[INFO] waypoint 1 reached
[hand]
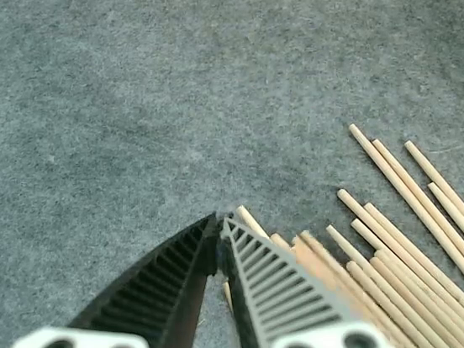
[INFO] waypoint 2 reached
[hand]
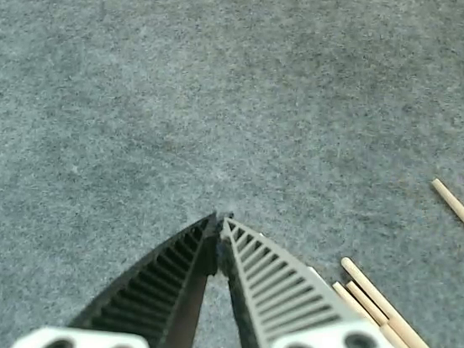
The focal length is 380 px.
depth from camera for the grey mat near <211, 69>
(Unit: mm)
approx. 253 mm

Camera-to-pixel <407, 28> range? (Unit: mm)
approx. 266 mm

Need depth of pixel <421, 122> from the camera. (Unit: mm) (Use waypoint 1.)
approx. 238 mm

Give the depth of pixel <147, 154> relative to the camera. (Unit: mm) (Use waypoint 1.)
approx. 231 mm

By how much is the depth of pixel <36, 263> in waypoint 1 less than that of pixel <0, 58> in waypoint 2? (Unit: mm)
46 mm

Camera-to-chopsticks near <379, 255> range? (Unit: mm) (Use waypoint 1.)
approx. 210 mm

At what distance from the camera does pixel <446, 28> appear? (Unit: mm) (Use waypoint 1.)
approx. 260 mm

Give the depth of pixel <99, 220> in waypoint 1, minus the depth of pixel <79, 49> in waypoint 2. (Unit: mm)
-41 mm

